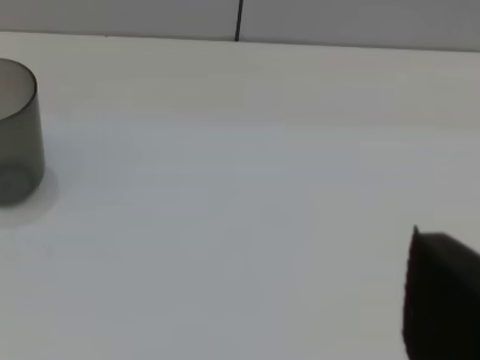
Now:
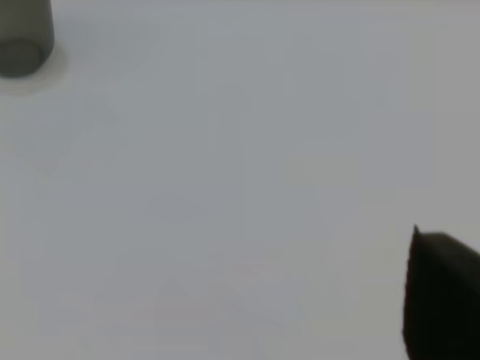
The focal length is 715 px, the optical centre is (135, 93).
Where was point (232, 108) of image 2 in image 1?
[222, 241]
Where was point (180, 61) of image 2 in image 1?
[171, 188]
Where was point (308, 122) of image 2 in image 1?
[299, 258]
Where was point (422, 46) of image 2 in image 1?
[410, 172]
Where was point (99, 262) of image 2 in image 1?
out of view
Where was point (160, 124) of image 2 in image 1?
[151, 259]
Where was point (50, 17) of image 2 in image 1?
[41, 146]
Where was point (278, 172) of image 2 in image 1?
[269, 314]
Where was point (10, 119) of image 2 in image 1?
out of view
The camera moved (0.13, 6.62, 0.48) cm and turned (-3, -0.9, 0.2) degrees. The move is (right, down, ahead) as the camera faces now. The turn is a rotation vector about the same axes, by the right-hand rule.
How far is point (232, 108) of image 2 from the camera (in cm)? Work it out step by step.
Match in image 1: (222, 241)
Lens distortion: small
Without the rotation = (222, 241) rotated by (3, 0.9, -0.2) degrees = (233, 202)
Parallax in y = 202 - 108 = 94 px
Pixels from centre = 202 - 93 = 109 px
Depth = (focal length * move down - pixels from centre * move ahead) / parallax = (715 * 6.62 - 109 * 0.48) / 94 = (4733.3 - 52.32) / 94 = 4680.98 / 94 = 49.8 cm
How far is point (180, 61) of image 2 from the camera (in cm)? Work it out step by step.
Match in image 1: (171, 188)
Lens distortion: small
Without the rotation = (171, 188) rotated by (3, 0.9, -0.2) degrees = (182, 150)
Parallax in y = 150 - 61 = 89 px
Pixels from centre = 150 - 93 = 57 px
Depth = (focal length * move down - pixels from centre * move ahead) / parallax = (715 * 6.62 - 57 * 0.48) / 89 = (4733.3 - 27.36) / 89 = 4705.94 / 89 = 52.9 cm
